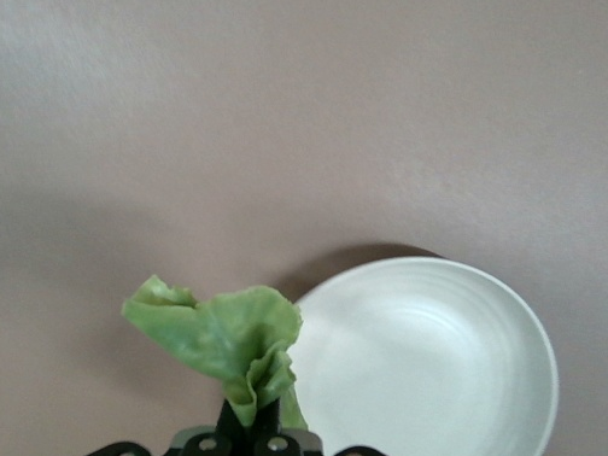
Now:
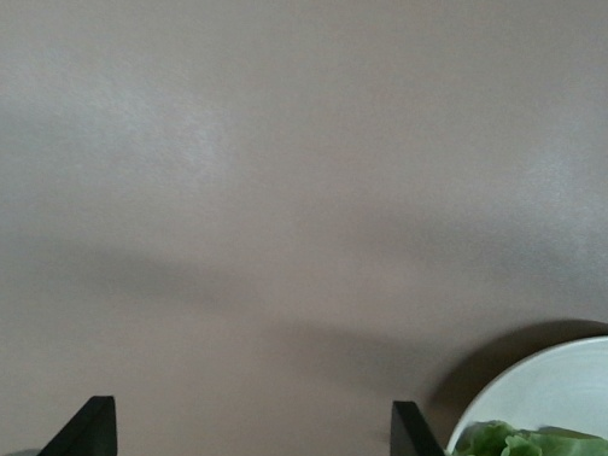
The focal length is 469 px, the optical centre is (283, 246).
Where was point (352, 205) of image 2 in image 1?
[190, 92]
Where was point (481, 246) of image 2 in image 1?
[321, 157]
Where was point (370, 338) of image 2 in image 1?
[196, 241]
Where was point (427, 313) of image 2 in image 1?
[258, 221]
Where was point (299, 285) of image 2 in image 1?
[124, 173]
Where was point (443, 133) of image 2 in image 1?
[295, 28]
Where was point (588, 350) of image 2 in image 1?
[407, 273]
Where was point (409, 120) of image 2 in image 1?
[261, 7]
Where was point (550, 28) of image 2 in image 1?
out of view
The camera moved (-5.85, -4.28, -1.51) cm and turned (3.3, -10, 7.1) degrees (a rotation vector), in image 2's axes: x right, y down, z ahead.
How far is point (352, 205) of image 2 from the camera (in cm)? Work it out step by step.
In image 1: (190, 92)
Lens distortion: small
Without the rotation = (190, 92) rotated by (-3.3, 10, -7.1) degrees = (258, 132)
Shift in x = 258 - 352 = -94 px
Pixels from centre = 258 - 283 = -25 px
Depth = (focal length * move right - pixels from centre * move ahead) / shift = (469 * (-5.85) - (-25) * (-1.51)) / (-94) = (-2743.65 - 37.75) / (-94) = -2781.4 / (-94) = 29.6 cm
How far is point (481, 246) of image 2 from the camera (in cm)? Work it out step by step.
In image 1: (321, 157)
Lens distortion: small
Without the rotation = (321, 157) rotated by (-3.3, 10, -7.1) degrees = (394, 173)
Shift in x = 394 - 481 = -87 px
Pixels from centre = 394 - 283 = 111 px
Depth = (focal length * move right - pixels from centre * move ahead) / shift = (469 * (-5.85) - 111 * (-1.51)) / (-87) = (-2743.65 - (-167.61)) / (-87) = -2576.04 / (-87) = 29.6 cm
